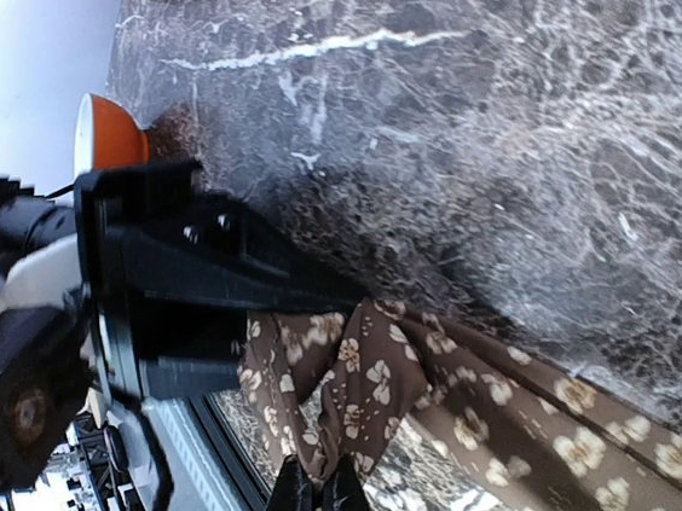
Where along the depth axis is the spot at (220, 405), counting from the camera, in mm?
251 mm
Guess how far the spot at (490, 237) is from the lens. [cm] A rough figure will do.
11 cm
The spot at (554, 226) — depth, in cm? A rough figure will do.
9 cm
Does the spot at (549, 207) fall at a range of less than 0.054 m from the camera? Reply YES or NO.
NO
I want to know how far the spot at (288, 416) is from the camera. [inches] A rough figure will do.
4 in
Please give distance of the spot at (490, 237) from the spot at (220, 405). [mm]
212 mm
